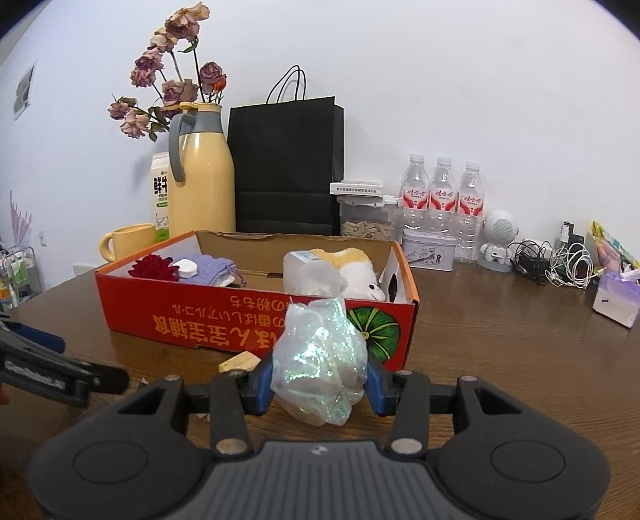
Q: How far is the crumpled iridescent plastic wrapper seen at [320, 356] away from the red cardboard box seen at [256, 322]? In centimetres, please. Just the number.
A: 12.9
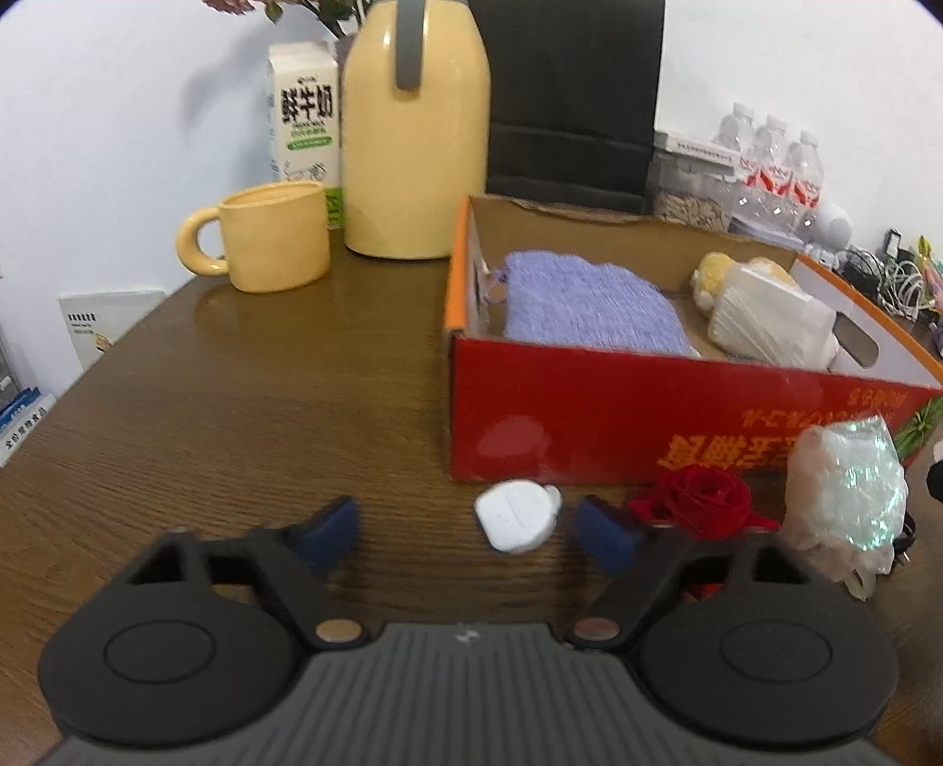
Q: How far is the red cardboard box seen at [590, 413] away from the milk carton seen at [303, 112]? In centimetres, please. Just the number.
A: 43.9
